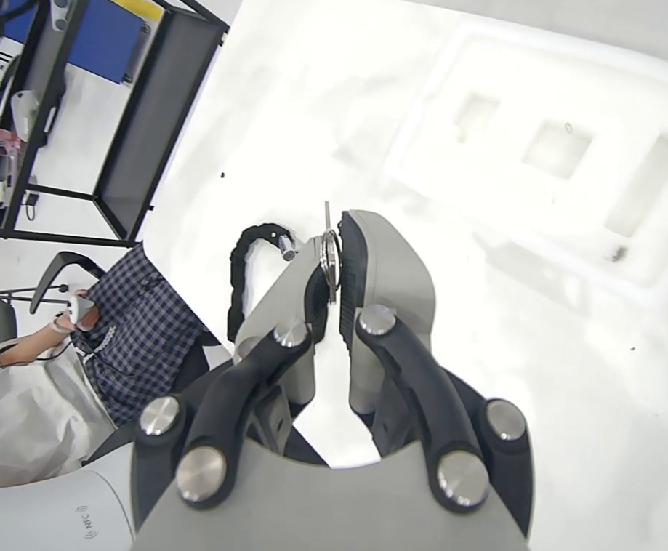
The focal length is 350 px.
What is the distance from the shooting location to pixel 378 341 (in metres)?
0.08

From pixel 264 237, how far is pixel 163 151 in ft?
2.53

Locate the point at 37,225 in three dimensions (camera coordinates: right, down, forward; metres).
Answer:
(-2.334, -0.384, 2.668)

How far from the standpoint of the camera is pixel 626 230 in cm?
29.5

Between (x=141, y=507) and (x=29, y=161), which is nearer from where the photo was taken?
(x=141, y=507)

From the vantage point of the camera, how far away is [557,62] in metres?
0.31

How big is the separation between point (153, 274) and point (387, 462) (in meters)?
0.93

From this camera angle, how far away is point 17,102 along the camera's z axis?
2.658 feet

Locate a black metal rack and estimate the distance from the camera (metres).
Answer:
[130,105], 1.192 metres

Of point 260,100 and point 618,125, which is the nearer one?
point 618,125

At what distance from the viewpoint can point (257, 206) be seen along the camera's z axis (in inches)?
22.64

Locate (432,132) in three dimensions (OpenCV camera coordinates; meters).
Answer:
(0.113, -0.167, 0.386)

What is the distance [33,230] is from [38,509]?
10.325ft

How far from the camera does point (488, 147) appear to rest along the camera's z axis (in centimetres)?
35.6

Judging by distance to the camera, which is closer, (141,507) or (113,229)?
(141,507)

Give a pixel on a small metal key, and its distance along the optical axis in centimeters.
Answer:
[329,259], 11.2 centimeters

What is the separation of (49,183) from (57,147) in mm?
276

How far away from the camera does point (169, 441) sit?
0.07m

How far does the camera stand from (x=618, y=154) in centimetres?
29.5
